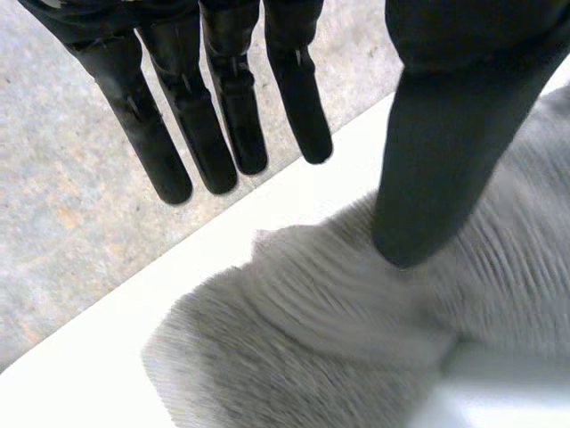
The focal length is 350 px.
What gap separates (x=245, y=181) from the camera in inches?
28.60

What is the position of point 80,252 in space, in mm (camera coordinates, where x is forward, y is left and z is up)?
(619, 366, -64)

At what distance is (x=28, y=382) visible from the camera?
1.571 ft

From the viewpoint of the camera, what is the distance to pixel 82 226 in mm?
614

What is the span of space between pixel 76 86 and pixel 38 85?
0.174 ft

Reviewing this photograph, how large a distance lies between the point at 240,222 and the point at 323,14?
499mm

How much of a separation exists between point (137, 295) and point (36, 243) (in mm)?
210

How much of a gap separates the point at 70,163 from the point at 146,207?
0.143m

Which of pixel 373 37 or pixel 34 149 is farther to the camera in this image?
pixel 373 37

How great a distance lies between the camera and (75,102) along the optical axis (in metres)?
0.587

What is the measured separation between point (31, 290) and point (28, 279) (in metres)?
0.020

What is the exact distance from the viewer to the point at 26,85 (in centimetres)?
55.7

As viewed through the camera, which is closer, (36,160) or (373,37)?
(36,160)

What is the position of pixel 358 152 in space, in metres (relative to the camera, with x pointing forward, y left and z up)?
(0.606, -0.126, 0.111)

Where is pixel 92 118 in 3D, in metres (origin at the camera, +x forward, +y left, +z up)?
(0.599, 0.335, 0.171)

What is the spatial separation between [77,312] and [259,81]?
55.9 centimetres

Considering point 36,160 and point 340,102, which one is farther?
point 340,102

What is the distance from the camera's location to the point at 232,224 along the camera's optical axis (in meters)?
0.610

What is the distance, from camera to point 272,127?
736mm

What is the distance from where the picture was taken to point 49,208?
591 mm

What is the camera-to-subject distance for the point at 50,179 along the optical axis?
1.923 ft
